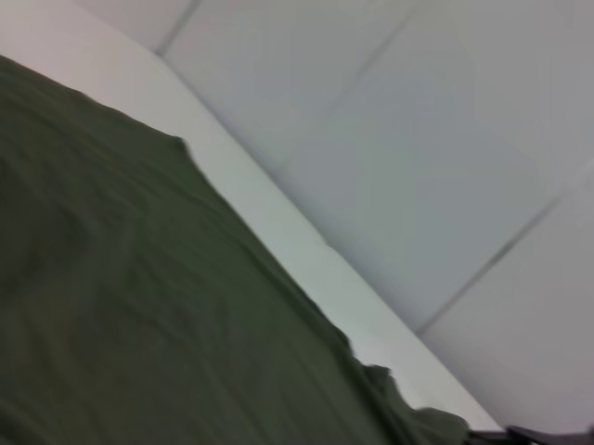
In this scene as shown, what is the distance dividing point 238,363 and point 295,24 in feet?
2.768

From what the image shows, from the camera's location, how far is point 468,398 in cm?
81.8

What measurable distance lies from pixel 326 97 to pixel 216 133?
215mm

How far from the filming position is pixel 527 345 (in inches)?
33.61

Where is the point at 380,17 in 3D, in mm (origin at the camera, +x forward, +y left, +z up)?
(1021, -159, 376)

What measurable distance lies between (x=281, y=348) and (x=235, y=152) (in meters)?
0.578

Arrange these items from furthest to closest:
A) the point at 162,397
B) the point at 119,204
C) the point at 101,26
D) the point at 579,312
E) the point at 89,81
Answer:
the point at 101,26, the point at 579,312, the point at 89,81, the point at 119,204, the point at 162,397

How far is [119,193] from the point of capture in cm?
49.2

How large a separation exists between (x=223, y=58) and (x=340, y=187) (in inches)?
15.08

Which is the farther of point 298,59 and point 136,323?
point 298,59

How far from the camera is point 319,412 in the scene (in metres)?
0.439

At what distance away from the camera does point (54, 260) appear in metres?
0.347

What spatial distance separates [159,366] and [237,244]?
271 millimetres

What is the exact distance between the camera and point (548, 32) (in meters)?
0.888

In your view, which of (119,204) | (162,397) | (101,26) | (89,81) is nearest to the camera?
(162,397)

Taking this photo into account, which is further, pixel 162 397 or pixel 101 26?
pixel 101 26

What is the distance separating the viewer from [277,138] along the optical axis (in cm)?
109.1

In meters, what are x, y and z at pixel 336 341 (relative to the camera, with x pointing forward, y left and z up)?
(0.563, -0.045, -0.115)

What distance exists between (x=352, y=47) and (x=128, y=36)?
451 millimetres

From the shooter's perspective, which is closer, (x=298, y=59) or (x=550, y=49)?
(x=550, y=49)

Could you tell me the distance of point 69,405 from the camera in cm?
26.7

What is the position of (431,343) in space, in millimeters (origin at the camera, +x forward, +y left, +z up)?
(914, -225, -189)

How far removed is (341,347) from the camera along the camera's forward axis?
55.9 cm
